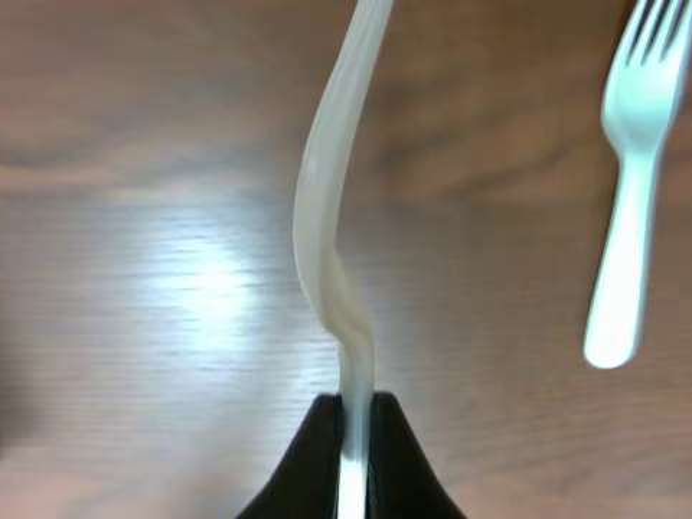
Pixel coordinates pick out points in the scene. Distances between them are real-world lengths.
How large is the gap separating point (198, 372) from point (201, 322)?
0.032 metres

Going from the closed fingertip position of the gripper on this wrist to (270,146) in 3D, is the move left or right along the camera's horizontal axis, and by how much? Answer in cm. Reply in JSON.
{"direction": "left", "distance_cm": 3.1}

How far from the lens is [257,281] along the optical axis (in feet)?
0.707

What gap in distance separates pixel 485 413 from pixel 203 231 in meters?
0.170

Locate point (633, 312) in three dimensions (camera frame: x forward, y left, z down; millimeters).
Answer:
(211, -132, 24)

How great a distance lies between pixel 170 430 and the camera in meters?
0.260

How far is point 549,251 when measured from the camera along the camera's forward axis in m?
0.203

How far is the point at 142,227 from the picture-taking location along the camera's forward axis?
205 mm

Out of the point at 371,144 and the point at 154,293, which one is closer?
the point at 371,144

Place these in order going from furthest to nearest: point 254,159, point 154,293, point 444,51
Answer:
point 154,293
point 254,159
point 444,51

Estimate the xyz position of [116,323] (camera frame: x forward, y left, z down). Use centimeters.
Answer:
(22.9, 11.2, 3.1)

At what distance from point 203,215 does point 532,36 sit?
14.6cm

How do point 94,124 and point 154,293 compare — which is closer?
point 94,124

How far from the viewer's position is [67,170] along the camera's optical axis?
195 mm

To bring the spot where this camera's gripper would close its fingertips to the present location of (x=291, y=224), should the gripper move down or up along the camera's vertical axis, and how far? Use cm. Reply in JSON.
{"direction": "up", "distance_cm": 5.0}

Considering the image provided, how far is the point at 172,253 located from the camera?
0.210 metres

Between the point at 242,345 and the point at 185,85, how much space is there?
12.2cm

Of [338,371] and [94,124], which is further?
[338,371]

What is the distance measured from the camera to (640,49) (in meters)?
0.163

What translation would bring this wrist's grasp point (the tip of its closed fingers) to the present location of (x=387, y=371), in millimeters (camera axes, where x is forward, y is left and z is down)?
(140, -20, 22)

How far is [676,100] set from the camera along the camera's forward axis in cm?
17.0

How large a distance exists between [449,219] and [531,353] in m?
0.084

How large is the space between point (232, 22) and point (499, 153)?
0.112 metres

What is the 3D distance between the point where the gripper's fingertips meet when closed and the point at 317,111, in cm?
12.5

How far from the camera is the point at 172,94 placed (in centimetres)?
17.9

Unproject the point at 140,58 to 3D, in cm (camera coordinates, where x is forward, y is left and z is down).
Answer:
(17.4, 7.7, -7.5)

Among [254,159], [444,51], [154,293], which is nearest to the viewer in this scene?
[444,51]
